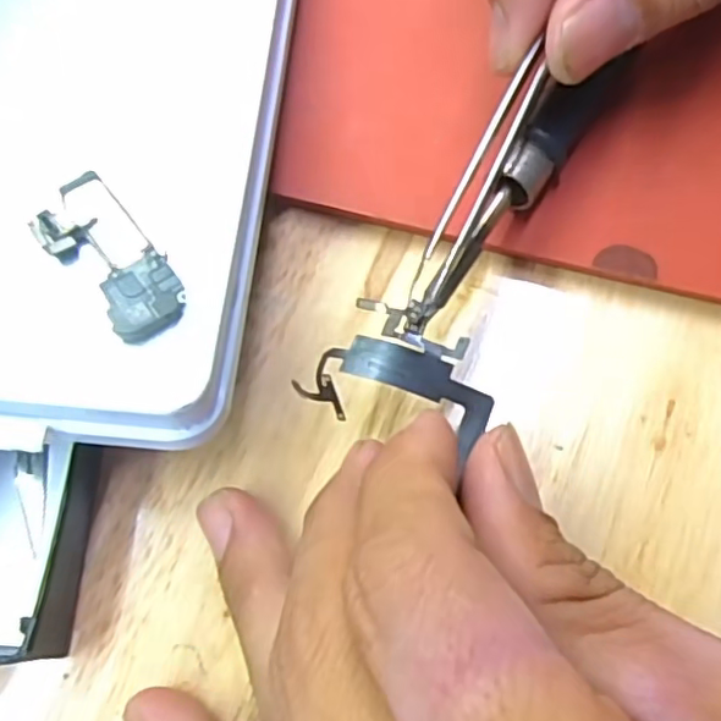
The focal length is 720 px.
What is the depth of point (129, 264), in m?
0.143
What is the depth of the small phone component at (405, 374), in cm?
14.1
